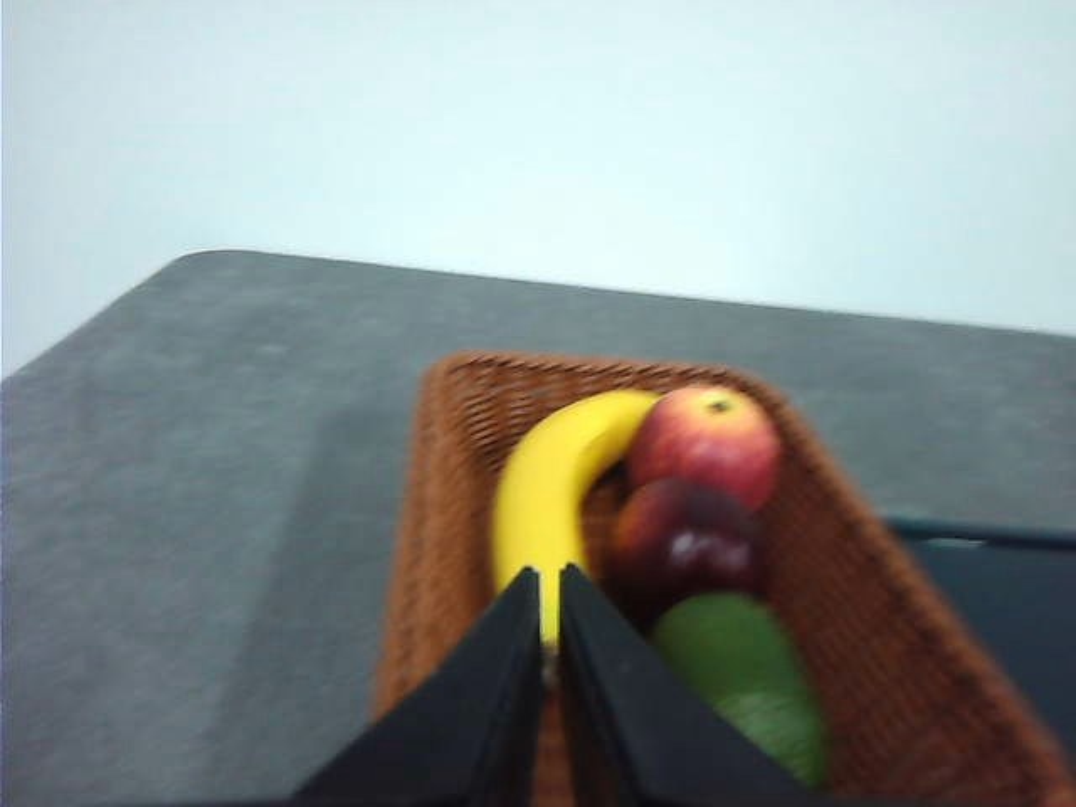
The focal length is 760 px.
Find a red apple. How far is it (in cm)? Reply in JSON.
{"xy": [708, 436], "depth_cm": 34.2}
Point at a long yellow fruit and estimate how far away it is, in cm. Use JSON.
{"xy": [565, 453], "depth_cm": 35.4}
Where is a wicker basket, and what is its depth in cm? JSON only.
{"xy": [928, 723], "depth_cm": 26.0}
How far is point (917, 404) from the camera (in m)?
0.58
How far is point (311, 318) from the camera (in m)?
0.58
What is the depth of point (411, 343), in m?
0.57
